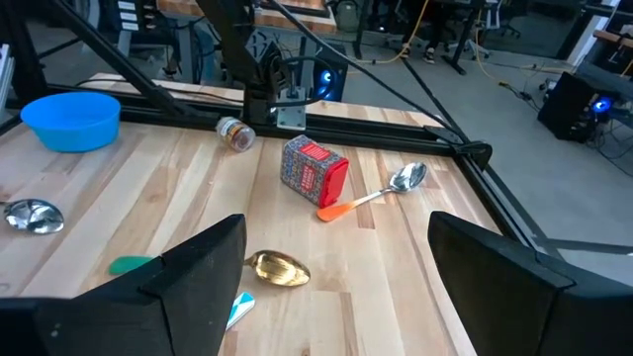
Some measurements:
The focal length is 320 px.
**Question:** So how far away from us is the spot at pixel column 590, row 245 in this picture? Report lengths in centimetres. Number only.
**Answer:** 182

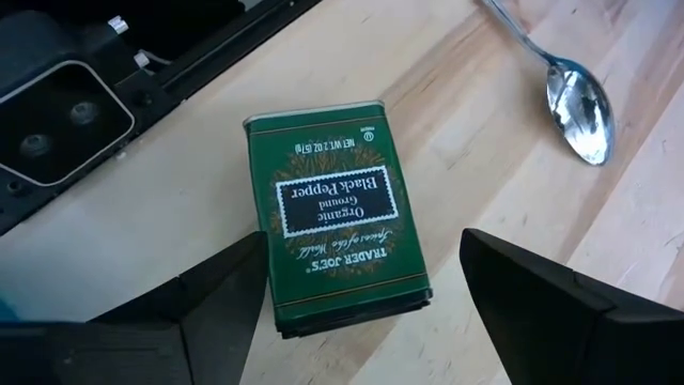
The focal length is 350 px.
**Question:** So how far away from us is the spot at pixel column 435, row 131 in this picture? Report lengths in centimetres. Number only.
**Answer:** 18

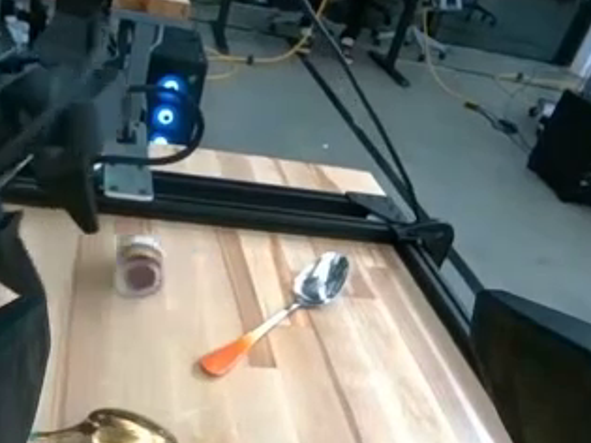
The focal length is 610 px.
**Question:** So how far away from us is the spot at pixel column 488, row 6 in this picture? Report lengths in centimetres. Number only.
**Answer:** 549

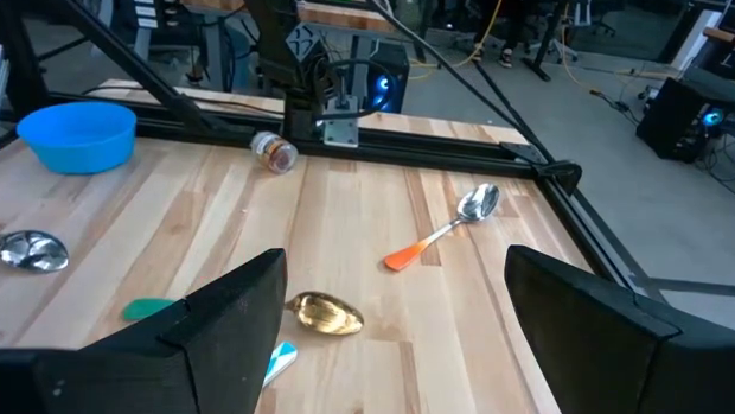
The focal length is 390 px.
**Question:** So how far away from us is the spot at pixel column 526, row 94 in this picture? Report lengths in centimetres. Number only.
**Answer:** 378

